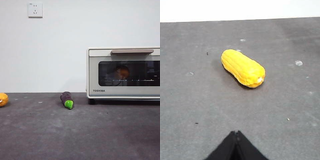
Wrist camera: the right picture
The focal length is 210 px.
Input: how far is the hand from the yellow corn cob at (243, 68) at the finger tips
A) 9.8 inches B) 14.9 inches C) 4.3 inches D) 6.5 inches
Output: A
